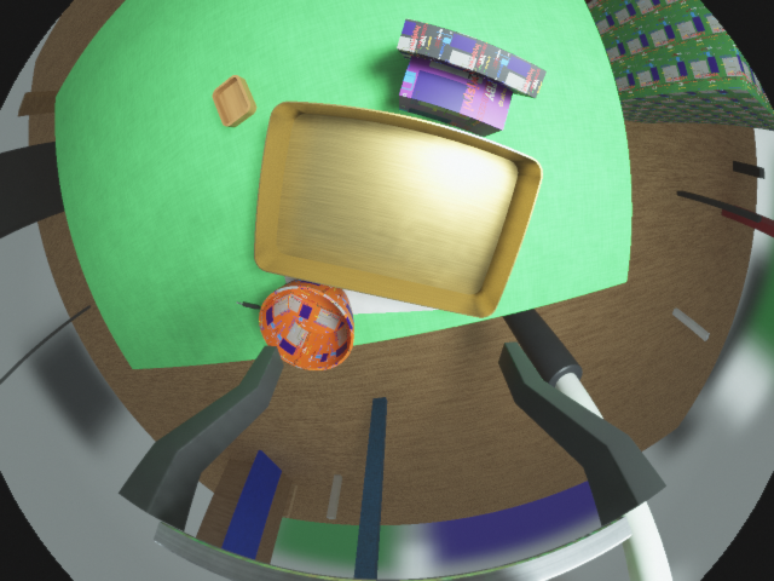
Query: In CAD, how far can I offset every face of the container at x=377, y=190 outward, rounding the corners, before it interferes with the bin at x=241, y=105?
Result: 66 millimeters
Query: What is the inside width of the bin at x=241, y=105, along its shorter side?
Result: 43 millimeters
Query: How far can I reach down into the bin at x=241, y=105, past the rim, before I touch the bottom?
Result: 14 millimeters
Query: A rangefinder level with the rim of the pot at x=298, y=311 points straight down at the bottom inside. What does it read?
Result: 71 millimeters
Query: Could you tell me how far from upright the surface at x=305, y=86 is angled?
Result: 90°
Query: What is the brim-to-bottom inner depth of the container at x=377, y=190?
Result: 66 millimeters
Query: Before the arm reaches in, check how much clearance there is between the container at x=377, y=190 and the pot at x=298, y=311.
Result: 6 millimeters
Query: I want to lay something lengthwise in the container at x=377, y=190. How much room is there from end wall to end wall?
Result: 310 millimeters
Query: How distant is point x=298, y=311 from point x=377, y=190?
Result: 224 millimeters
